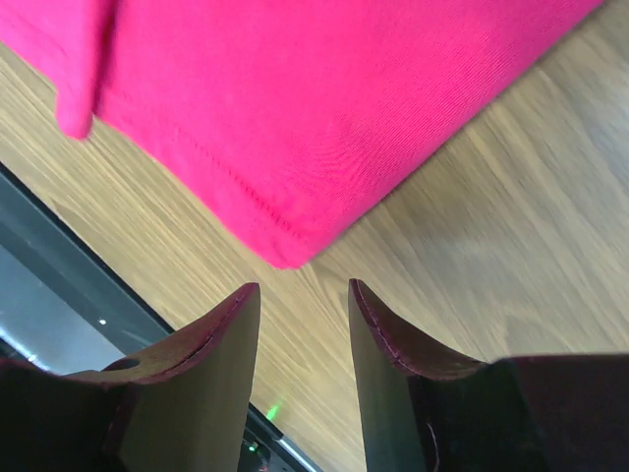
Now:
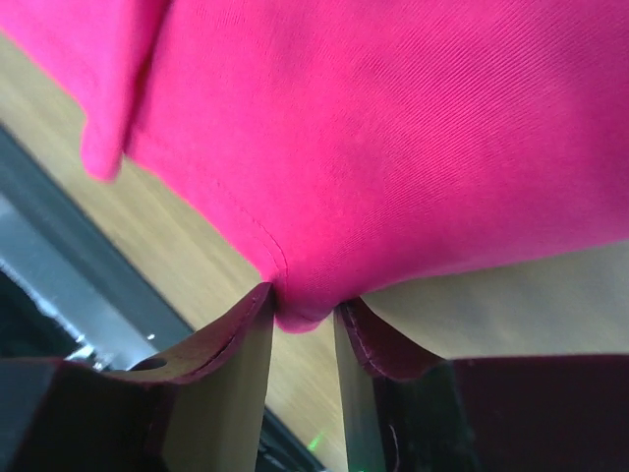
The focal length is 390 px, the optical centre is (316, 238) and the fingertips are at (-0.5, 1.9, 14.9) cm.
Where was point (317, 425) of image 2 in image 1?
[276, 388]
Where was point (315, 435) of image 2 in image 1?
[275, 400]
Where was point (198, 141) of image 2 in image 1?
[158, 91]
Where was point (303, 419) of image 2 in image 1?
[260, 383]
